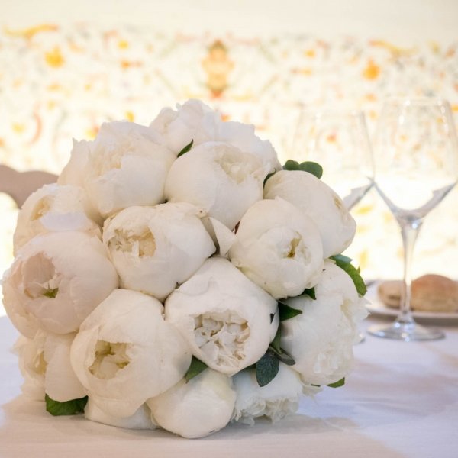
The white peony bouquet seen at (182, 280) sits 808 millimeters from the camera.
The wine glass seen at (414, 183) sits 1058 millimeters from the camera.
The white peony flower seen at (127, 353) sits 788 millimeters from the camera.
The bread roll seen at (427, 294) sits 1240 millimeters from the camera.
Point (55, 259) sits 802 millimeters from the camera.
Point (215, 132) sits 881 millimeters from the camera.
